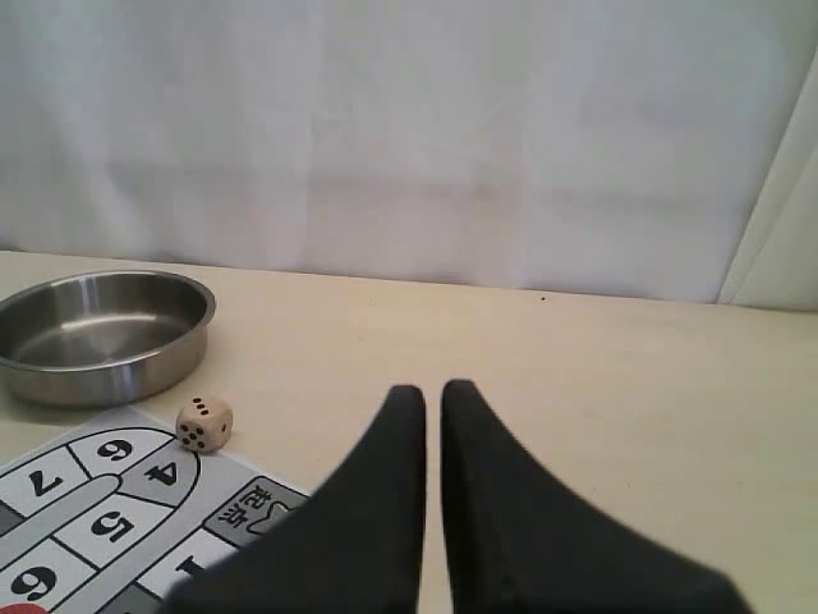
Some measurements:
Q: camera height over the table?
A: 0.294 metres.
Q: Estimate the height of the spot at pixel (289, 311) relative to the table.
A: 0.000 metres.
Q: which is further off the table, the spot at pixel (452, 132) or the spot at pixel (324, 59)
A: The spot at pixel (324, 59).
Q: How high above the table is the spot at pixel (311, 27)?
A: 0.266 metres.
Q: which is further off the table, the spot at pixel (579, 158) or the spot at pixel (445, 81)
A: The spot at pixel (445, 81).
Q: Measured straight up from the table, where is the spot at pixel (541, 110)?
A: 0.201 metres.
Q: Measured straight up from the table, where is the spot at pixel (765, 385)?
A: 0.000 metres.
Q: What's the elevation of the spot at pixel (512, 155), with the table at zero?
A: 0.153 metres.
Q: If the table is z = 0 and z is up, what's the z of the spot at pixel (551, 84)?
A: 0.226 metres.
